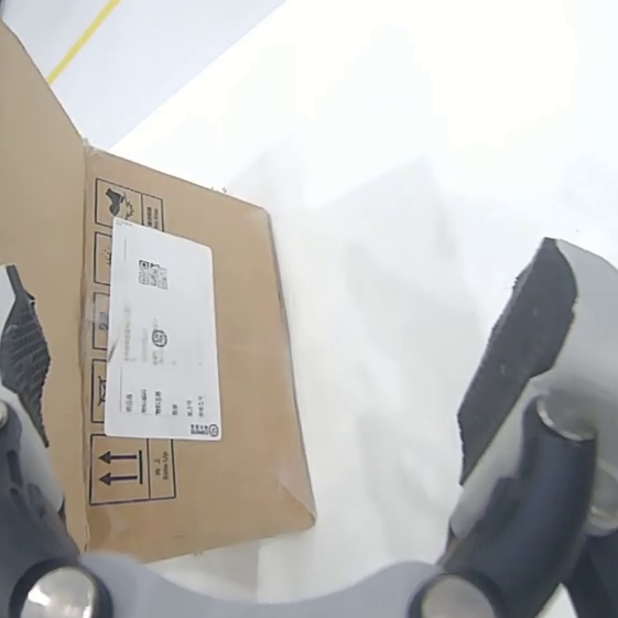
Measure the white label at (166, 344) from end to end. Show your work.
Physical span ~ 12.9 cm
Opposite edges: (162, 438), (171, 234)
Span in pixels = sqrt((171 - 162)**2 + (438 - 234)**2) = 204 px
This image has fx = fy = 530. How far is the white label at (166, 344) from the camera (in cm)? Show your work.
Depth = focal length * physical span / span in pixels = 530 * 12.9 / 204 = 33.5 cm
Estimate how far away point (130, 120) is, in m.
2.159
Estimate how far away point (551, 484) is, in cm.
6.8
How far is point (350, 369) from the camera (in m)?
0.339
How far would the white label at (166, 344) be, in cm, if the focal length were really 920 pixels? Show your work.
Depth = focal length * physical span / span in pixels = 920 * 12.9 / 204 = 58.2 cm
